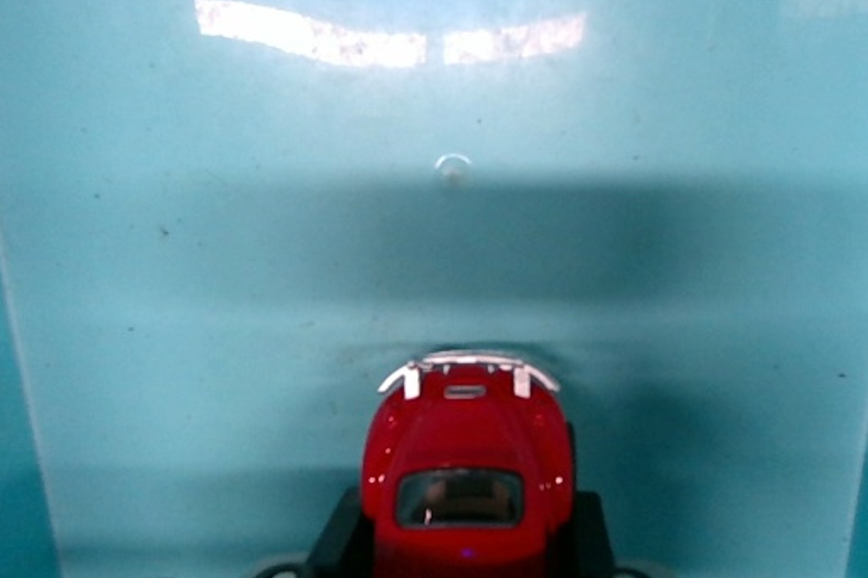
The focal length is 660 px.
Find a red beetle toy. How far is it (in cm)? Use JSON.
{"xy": [468, 456], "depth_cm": 12.7}
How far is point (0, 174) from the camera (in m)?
0.150
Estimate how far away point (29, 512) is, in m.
0.166
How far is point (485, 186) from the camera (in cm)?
15.5
